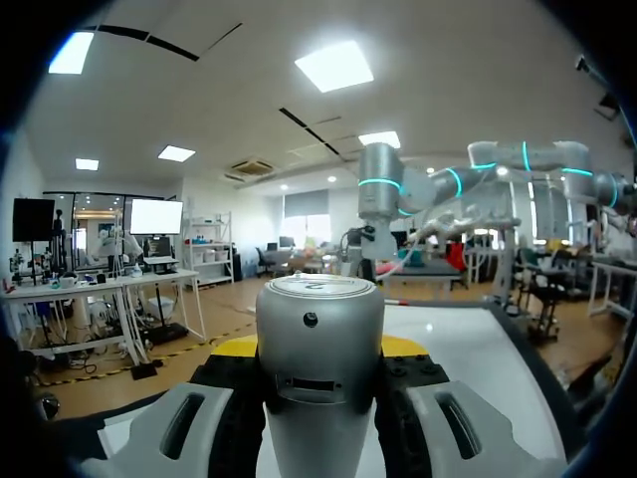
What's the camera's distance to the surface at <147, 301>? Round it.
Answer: 208 cm.
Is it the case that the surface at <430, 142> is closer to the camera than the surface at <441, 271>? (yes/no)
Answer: No.
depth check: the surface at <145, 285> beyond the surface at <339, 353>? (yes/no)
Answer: Yes.
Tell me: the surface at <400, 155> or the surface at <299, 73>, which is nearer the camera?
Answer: The surface at <299, 73>.
